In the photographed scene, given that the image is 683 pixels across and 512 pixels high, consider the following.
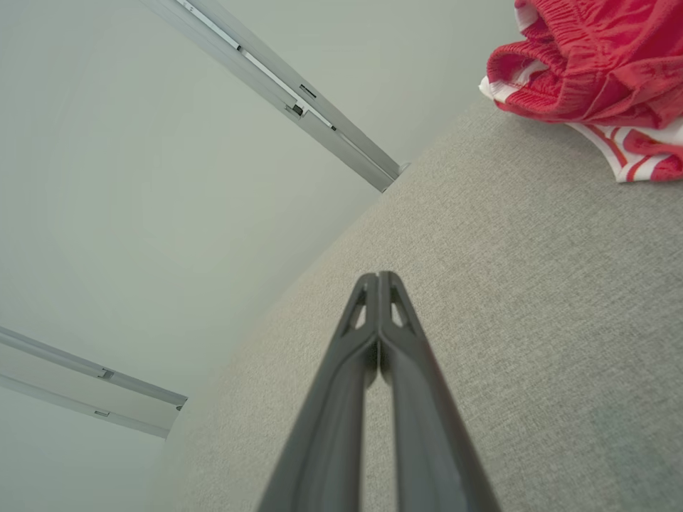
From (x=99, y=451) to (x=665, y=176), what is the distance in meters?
1.315

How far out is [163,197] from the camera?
0.807 m

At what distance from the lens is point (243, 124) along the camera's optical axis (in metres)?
0.715

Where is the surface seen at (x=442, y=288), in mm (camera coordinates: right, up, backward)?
(72, -23, -243)

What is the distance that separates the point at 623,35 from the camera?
156 mm

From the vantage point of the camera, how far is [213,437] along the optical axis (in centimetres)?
43.2

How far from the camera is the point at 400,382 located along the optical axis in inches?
2.73

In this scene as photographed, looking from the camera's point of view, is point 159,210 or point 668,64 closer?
point 668,64

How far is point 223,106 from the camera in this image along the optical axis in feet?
2.284

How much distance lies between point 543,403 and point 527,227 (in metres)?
0.106

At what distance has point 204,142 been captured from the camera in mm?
736

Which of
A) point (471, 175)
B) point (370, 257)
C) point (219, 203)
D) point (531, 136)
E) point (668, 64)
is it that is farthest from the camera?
point (219, 203)

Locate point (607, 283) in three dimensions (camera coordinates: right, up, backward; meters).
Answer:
(0.127, -0.013, -0.158)

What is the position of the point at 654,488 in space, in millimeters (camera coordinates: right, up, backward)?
(112, -83, -113)

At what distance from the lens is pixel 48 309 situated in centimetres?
99.6

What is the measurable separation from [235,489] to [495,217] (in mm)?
331

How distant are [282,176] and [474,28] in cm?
47.0

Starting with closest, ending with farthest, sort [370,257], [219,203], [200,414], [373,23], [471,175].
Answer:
[471,175]
[370,257]
[200,414]
[373,23]
[219,203]

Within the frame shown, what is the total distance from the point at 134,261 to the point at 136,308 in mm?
166

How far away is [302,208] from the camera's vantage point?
2.700 ft

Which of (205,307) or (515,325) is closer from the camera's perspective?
(515,325)

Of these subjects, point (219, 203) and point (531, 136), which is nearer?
point (531, 136)

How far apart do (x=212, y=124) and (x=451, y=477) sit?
2.553 ft
